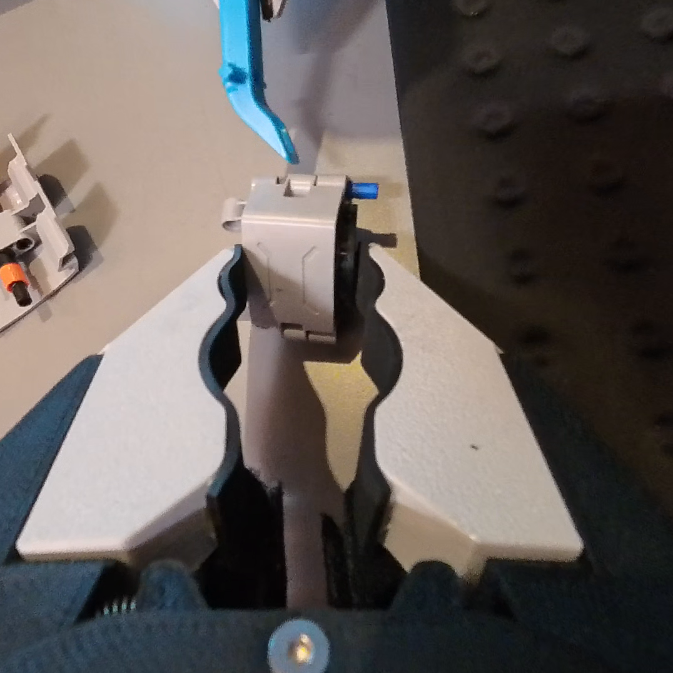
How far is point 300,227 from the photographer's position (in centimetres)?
12.3

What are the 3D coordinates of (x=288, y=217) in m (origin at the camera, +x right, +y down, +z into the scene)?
(-0.013, -0.030, 0.123)

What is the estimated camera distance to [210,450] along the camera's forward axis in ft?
0.246

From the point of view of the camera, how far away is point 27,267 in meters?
0.182

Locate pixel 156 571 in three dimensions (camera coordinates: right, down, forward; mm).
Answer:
(-21, 27, 60)

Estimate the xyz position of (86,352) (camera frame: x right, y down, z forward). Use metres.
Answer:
(-0.089, 0.005, 0.172)

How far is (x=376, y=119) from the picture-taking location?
17.2 centimetres

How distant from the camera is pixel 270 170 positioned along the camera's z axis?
0.575 ft

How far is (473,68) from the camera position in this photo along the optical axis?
0.148 m

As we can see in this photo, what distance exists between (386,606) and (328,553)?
19mm

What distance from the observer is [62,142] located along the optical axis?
0.196 metres

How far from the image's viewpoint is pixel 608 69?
0.140 m

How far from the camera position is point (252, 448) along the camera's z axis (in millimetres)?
155
